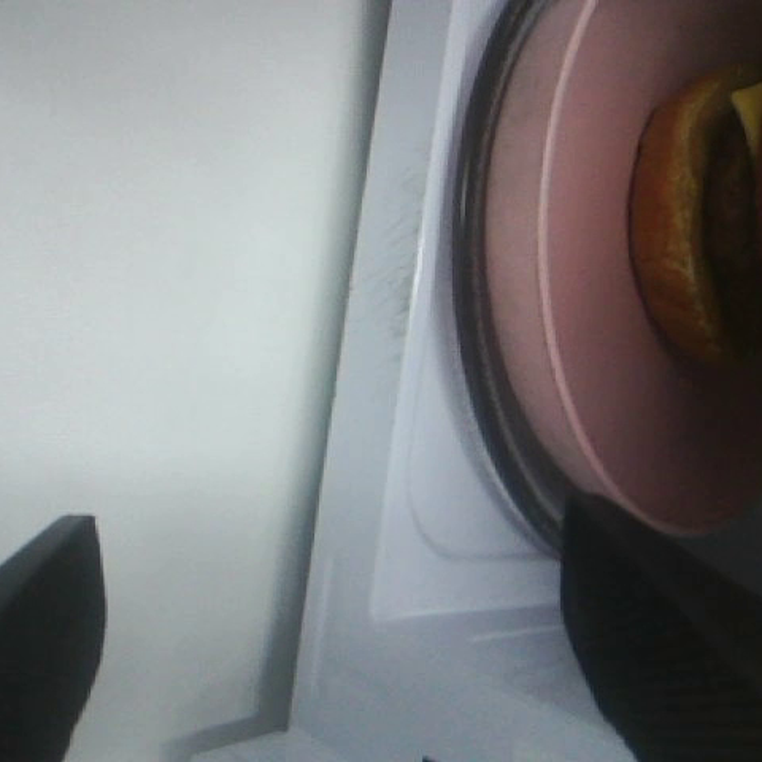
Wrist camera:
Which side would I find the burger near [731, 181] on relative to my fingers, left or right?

right

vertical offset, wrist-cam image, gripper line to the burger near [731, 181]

up 3.9 cm

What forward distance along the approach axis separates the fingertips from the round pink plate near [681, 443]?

~14.6 cm

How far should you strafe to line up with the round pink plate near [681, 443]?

right 12.0 cm

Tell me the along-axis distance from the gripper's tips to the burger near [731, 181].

~14.7 cm

